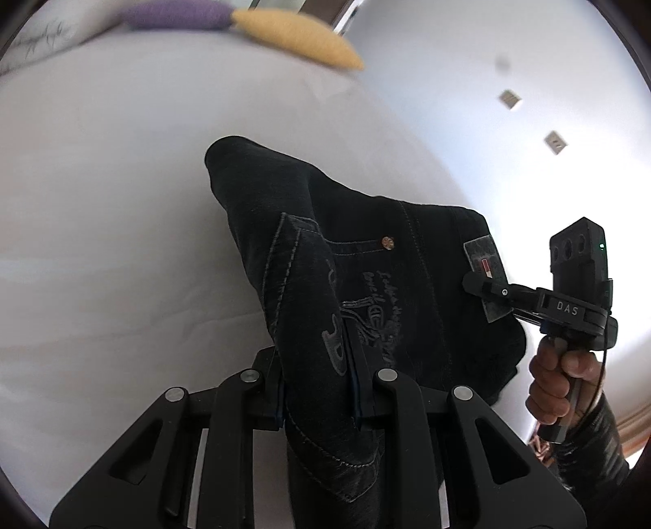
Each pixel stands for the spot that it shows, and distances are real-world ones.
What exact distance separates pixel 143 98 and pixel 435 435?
17.11 inches

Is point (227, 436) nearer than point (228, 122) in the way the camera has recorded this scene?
Yes

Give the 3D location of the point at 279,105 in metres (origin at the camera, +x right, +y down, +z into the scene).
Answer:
(-0.061, -0.256, 0.348)

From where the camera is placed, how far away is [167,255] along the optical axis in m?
0.159

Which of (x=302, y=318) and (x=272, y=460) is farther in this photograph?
(x=272, y=460)

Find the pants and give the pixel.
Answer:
[366,293]

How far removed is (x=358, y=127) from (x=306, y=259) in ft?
1.405

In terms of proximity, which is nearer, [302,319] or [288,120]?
[302,319]

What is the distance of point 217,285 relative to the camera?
0.168 meters

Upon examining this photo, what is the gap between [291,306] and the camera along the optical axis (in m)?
0.086

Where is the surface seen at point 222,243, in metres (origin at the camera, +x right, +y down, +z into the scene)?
(-0.074, -0.015, 0.186)

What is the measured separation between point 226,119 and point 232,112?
0.87 inches

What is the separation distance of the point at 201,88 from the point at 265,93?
0.366ft

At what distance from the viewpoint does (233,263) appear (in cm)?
18.3

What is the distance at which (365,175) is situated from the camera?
1.115 feet

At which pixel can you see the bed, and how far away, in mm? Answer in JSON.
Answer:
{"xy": [121, 243], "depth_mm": 145}

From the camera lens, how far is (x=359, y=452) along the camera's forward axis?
0.070 m

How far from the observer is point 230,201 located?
0.115 metres

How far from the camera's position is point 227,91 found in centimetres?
31.2
